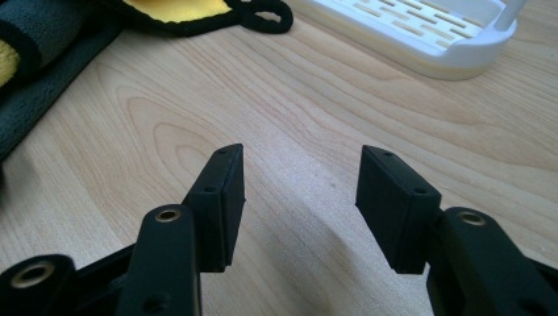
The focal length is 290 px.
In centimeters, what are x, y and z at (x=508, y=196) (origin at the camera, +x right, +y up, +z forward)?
(10.6, -1.8, 13.1)

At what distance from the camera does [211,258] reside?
75 mm

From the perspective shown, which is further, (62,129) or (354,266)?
(62,129)

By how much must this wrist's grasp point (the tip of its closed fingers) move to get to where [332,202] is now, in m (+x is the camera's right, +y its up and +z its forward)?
(0.016, -0.014, 0.019)

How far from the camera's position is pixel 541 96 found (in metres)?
0.166

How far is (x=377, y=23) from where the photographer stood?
0.186m

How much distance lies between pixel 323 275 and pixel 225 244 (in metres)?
0.056

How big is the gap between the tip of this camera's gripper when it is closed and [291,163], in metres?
0.032

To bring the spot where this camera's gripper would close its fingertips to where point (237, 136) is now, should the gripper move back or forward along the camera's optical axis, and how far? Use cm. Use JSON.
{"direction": "forward", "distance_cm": 4.2}

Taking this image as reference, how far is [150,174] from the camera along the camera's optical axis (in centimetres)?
14.3

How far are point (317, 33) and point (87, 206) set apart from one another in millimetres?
177

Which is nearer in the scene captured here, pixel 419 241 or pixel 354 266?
pixel 419 241

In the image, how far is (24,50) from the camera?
0.153 meters

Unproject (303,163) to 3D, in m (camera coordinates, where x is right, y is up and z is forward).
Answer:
(0.012, -0.003, 0.144)

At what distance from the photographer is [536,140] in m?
0.149

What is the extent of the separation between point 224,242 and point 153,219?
1.9 cm

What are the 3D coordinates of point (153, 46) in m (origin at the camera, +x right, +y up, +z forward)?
(-0.088, 0.078, 0.200)

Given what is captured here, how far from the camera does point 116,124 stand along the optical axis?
0.530 feet

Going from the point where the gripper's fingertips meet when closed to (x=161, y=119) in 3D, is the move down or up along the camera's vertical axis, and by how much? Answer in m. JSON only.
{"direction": "up", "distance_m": 0.029}

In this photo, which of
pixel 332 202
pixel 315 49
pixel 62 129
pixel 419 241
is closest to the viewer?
pixel 419 241

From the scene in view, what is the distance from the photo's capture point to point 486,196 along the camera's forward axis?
0.131 meters

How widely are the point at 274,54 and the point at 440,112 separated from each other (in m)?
0.108

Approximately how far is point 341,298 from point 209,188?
0.071 metres

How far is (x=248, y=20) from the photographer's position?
211mm

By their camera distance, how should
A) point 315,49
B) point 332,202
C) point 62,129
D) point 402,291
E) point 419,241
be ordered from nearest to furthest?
point 419,241 < point 402,291 < point 332,202 < point 62,129 < point 315,49

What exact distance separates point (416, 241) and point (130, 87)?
0.583 feet
